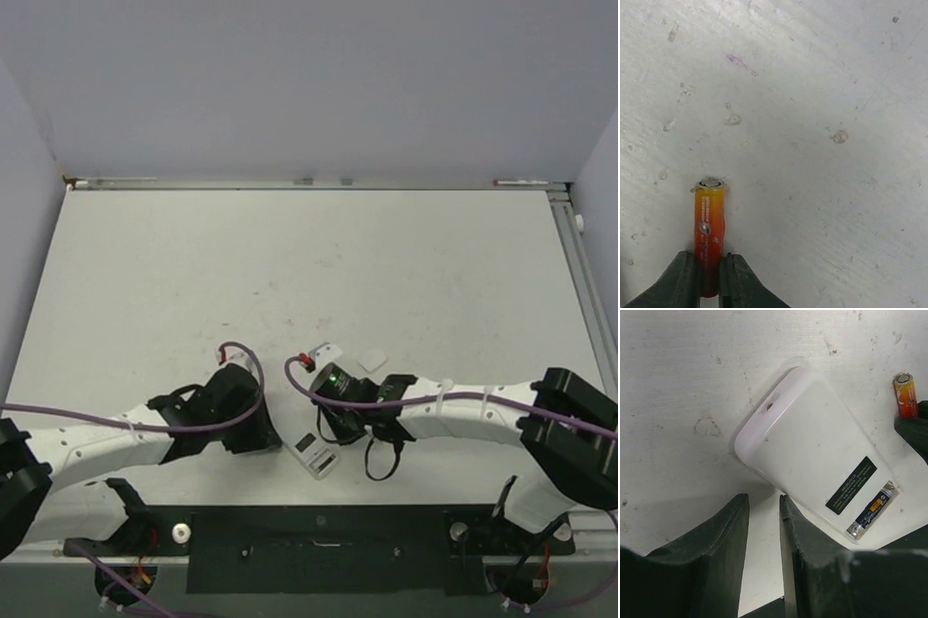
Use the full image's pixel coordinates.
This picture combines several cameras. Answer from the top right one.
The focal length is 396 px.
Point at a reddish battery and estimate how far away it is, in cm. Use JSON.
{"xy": [711, 212], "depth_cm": 13.5}
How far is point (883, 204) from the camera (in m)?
0.14
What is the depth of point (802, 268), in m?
0.15
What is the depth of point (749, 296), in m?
0.10
